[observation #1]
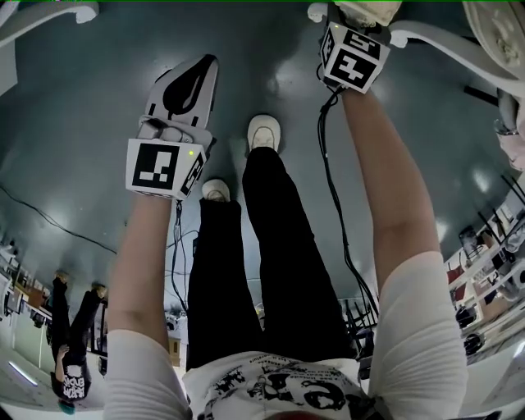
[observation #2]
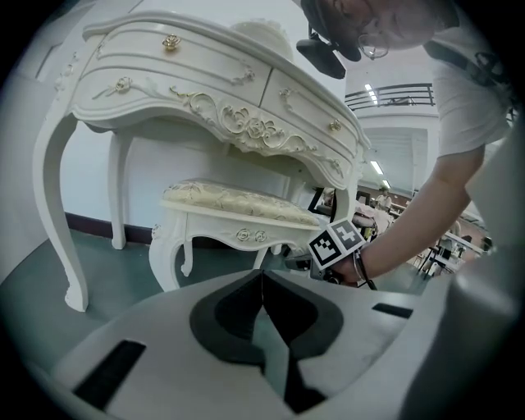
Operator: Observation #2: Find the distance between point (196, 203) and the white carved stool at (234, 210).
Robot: 7 centimetres
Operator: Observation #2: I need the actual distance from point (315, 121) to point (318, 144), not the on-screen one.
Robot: 6 centimetres
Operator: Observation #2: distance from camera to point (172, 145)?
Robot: 41 centimetres
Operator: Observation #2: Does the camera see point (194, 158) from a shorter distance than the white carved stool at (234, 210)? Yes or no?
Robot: No
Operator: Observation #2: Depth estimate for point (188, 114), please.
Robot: 16 centimetres
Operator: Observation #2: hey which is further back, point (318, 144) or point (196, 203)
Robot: Point (318, 144)
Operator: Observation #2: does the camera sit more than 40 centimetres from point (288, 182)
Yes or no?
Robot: Yes
